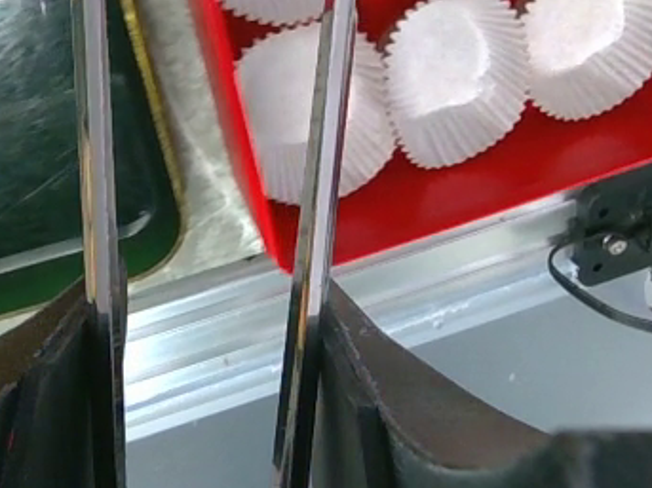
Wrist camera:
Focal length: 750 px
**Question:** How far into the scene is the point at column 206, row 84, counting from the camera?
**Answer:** 30.4 cm.

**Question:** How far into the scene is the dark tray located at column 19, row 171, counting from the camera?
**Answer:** 29.5 cm.

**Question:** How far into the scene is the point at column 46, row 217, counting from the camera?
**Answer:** 31.2 cm.

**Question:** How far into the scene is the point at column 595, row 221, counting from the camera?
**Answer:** 41.8 cm.

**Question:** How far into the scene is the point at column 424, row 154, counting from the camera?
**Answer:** 32.9 cm.

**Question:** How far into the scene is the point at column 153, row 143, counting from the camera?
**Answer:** 30.5 cm.

